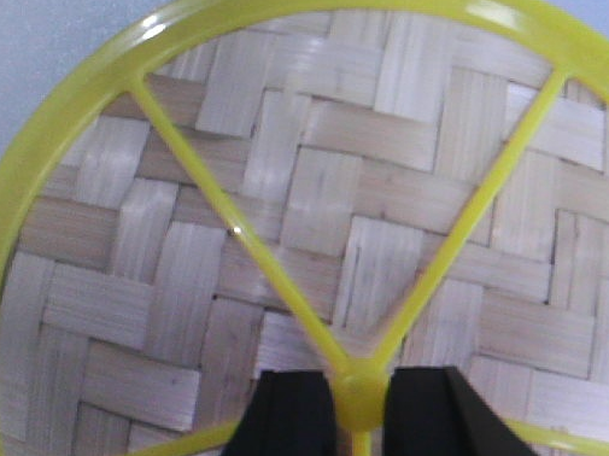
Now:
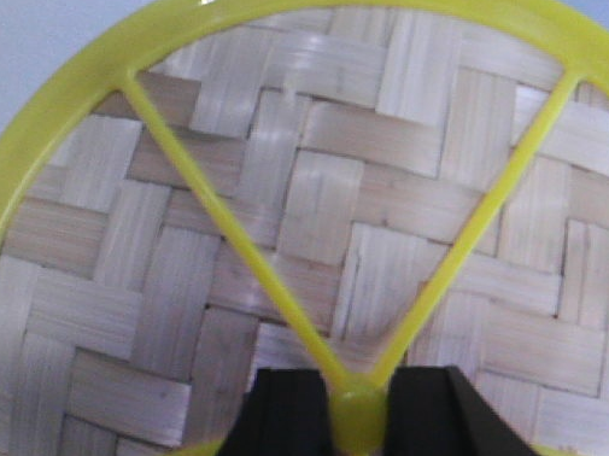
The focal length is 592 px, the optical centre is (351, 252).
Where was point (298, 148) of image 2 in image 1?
moved
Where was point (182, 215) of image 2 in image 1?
moved
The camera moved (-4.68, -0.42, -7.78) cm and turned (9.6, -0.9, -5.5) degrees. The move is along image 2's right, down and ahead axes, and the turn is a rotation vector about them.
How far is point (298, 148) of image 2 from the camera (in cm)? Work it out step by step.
In image 1: it moved, so can't triangulate
Depth ≈ 14.1 cm
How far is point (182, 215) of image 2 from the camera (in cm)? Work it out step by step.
In image 1: it moved, so can't triangulate
Depth ≈ 13.7 cm
